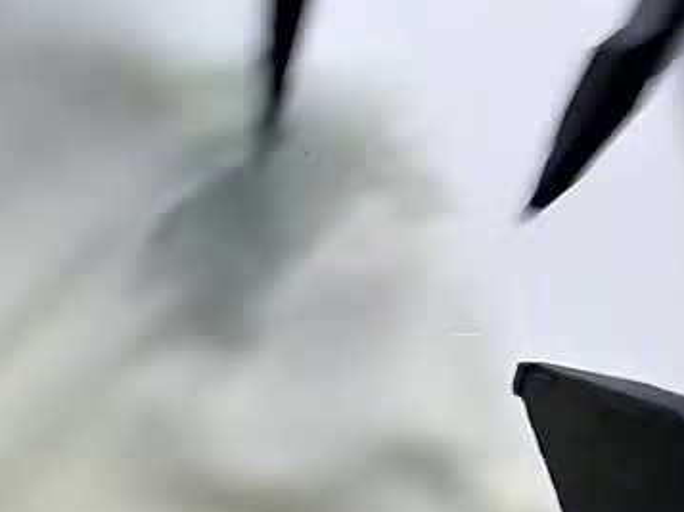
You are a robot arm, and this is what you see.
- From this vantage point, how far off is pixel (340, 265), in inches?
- About 9.1 in.
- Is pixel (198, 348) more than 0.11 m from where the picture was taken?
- Yes.
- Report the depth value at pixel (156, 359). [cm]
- About 16.7 cm.
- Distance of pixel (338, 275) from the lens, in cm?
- About 22.9 cm.
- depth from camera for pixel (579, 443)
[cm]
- About 8.6 cm.
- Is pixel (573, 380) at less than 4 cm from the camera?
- No.
